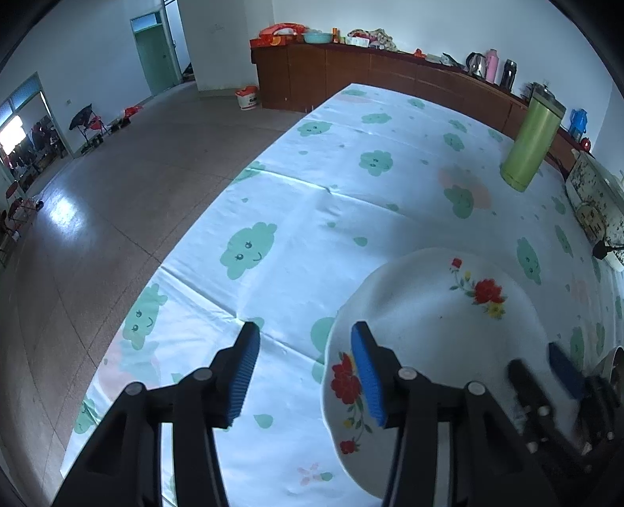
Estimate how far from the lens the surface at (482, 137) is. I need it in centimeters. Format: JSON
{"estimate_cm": 39.5}
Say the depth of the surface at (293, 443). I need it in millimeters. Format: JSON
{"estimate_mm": 131}
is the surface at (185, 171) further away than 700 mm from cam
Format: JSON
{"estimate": true}
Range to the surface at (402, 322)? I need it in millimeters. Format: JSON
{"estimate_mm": 163}
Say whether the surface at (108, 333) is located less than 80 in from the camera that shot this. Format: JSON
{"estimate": true}
